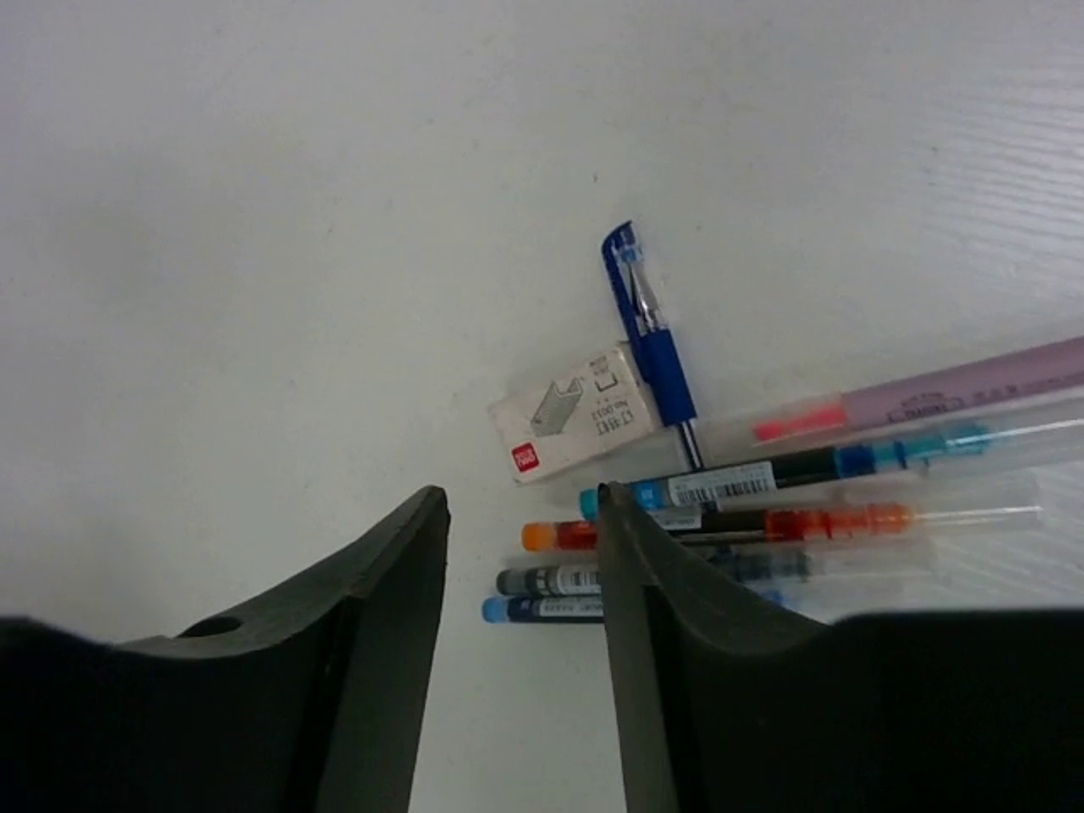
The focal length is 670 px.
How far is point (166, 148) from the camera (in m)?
0.323
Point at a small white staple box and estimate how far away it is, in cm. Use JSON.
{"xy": [593, 410], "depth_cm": 20.8}
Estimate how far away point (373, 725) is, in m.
0.084
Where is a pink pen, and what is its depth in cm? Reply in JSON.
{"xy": [1047, 368], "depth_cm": 16.3}
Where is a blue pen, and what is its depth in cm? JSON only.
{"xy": [637, 305], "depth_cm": 20.7}
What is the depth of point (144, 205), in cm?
33.5
